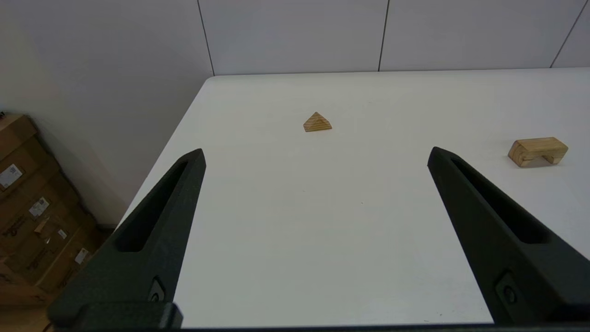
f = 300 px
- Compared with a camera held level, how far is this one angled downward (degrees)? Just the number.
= 40
